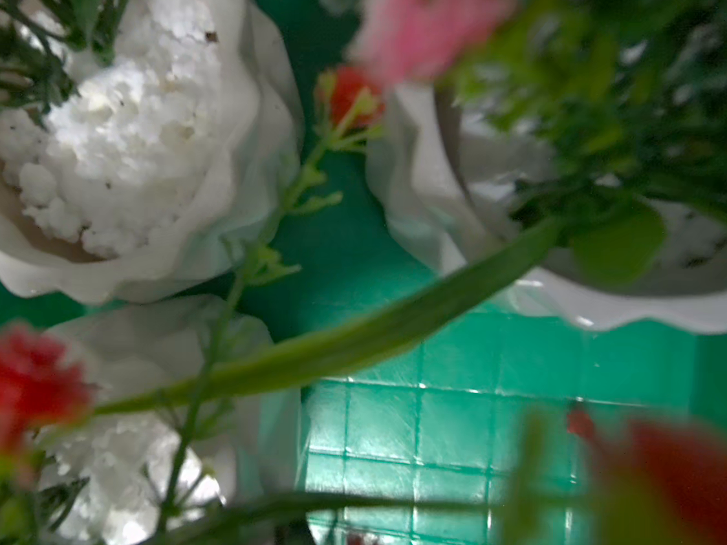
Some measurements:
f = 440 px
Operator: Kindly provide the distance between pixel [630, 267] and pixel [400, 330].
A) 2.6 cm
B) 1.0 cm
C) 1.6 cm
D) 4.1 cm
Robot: D) 4.1 cm
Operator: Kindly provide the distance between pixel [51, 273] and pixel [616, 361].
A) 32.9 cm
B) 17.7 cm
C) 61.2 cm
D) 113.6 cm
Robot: B) 17.7 cm
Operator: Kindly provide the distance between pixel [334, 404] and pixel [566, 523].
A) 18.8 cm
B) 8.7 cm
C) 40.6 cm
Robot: B) 8.7 cm
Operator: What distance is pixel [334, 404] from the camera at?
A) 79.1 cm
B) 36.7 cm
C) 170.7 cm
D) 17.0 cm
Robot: D) 17.0 cm
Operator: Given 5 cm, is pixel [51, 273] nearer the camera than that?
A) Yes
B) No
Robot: B) No
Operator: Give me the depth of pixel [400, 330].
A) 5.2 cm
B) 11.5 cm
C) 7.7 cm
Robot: C) 7.7 cm
